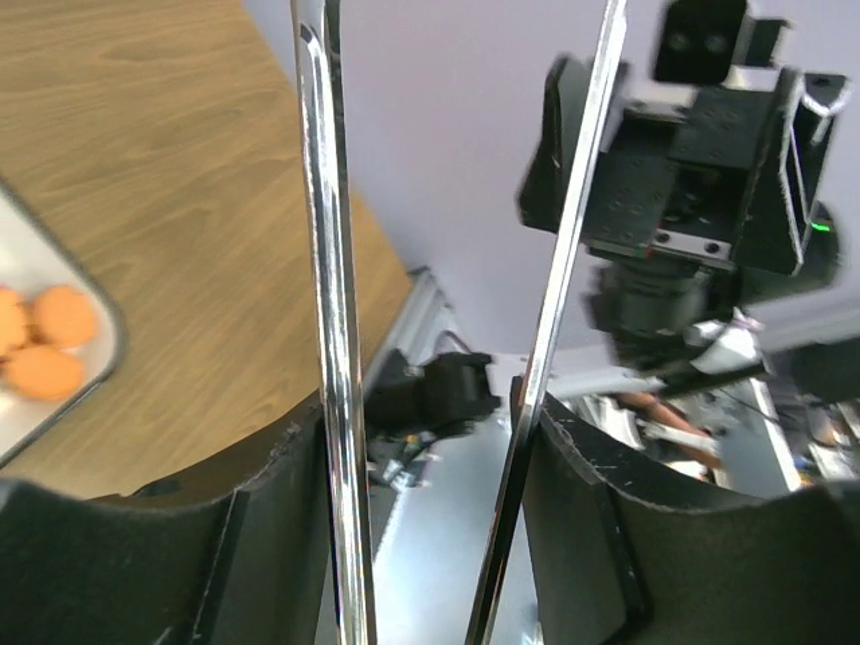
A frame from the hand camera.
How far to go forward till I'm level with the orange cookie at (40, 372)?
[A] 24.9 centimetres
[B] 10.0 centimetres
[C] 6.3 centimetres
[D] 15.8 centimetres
[B]
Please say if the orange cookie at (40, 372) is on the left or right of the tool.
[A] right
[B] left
[B]
